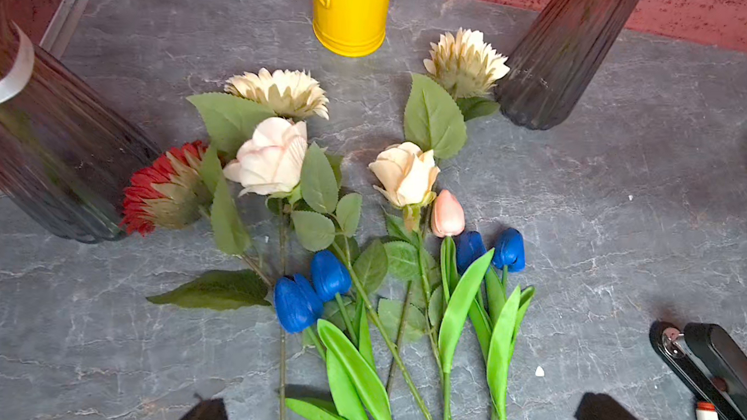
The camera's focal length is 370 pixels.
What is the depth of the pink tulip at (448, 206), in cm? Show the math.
True size ≈ 4.4 cm
Edge pixels: (448, 190), (448, 236)
Apparent size = 236 - 190 = 46 px
Distance from the camera = focal length · true size / apparent size = 370 · 4.4 / 46 = 35.4 cm
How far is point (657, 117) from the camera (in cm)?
52.1
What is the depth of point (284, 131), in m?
0.324
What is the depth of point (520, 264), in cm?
36.9
